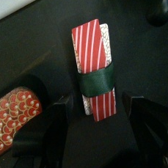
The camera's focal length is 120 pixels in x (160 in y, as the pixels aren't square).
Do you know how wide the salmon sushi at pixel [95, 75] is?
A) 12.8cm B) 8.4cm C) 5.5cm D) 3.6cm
D
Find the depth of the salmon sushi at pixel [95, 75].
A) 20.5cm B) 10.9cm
B
